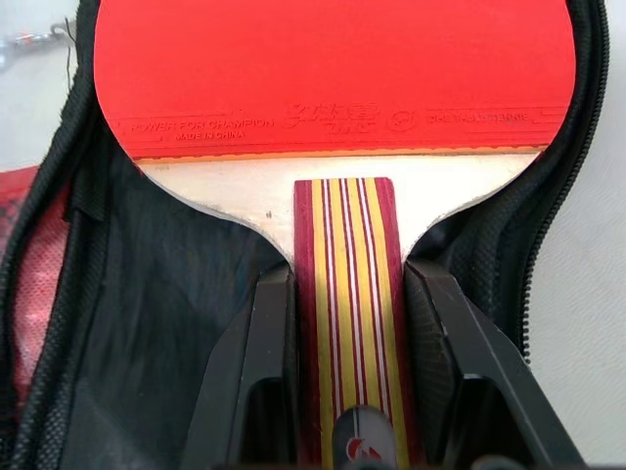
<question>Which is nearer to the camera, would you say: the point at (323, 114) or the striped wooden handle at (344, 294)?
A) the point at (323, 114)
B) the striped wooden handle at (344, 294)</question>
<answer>B</answer>
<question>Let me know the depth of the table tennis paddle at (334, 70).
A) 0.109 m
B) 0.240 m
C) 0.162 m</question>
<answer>A</answer>
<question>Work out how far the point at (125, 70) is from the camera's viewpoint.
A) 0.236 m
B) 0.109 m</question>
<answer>B</answer>
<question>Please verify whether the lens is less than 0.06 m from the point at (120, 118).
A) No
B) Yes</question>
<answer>A</answer>
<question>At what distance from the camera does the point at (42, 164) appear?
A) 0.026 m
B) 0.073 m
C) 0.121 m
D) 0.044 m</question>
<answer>C</answer>
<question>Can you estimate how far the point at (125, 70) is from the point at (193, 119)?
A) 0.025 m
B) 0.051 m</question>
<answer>A</answer>
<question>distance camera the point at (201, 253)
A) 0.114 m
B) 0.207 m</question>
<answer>A</answer>
